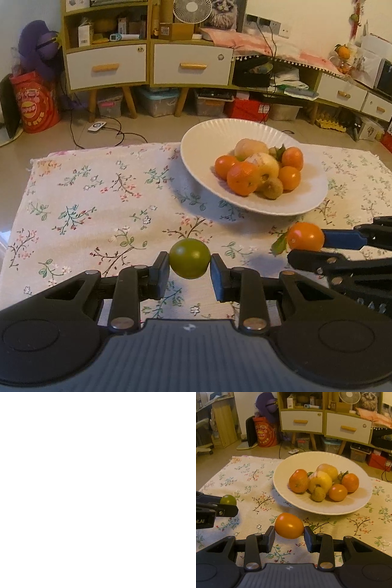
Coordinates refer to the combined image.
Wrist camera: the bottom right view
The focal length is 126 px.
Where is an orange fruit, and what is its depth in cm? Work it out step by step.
Location: (289, 525)
Edges: (285, 538), (293, 515)
Apparent size = √((293 - 285)² + (538 - 515)²) = 24 px
True size ≈ 2.7 cm
Depth = focal length · true size / apparent size = 126 · 2.7 / 24 = 14.2 cm
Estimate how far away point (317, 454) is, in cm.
31.6
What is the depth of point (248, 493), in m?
0.275
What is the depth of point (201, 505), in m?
0.110
